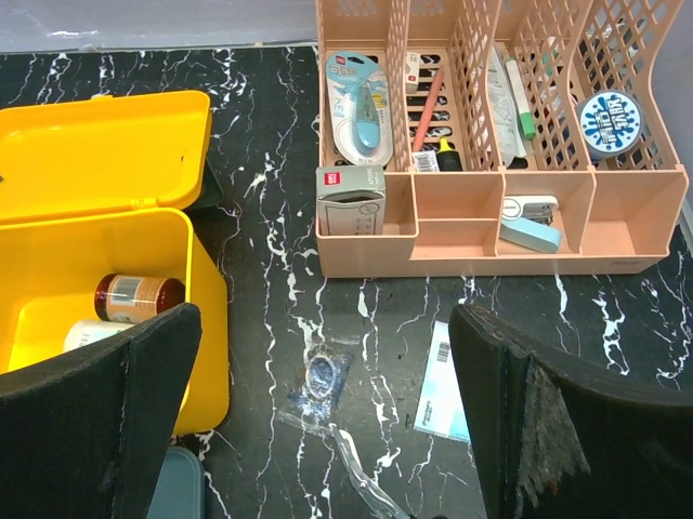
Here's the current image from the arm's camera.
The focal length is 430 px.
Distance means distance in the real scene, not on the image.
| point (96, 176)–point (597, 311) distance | 48.8 cm |
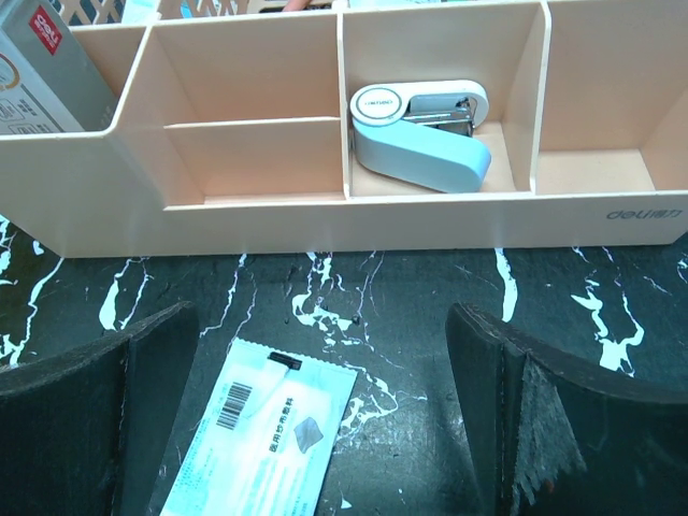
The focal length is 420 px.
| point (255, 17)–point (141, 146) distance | 7.0 cm |
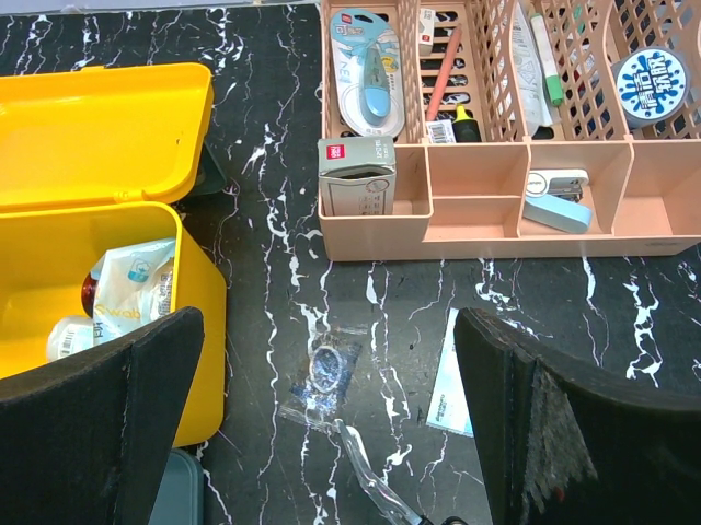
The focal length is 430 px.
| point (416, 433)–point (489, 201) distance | 19.8 cm |
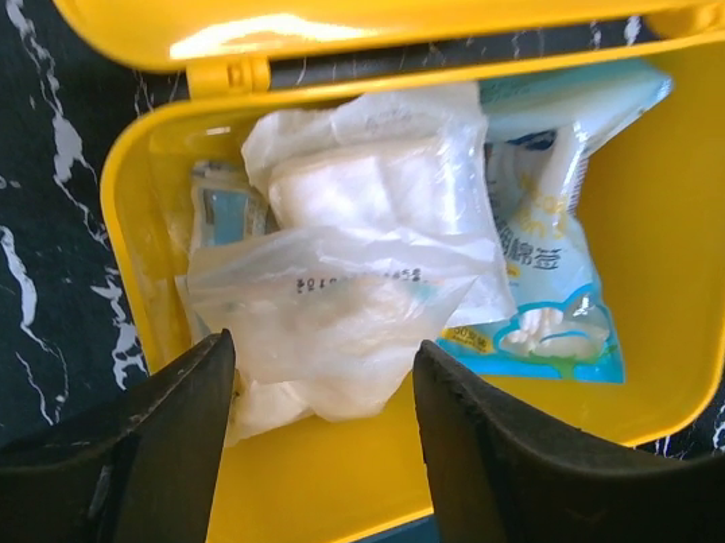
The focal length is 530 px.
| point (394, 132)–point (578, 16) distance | 7.0 cm |
